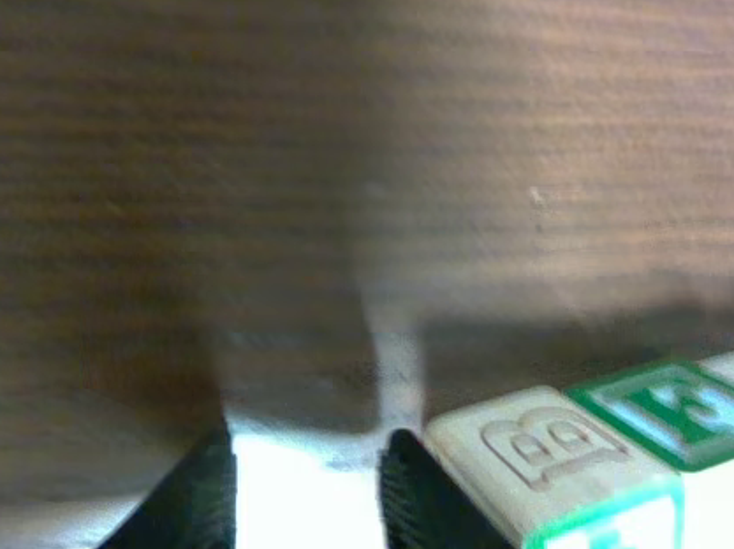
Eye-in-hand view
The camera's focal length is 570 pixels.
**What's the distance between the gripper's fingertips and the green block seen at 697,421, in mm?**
66 mm

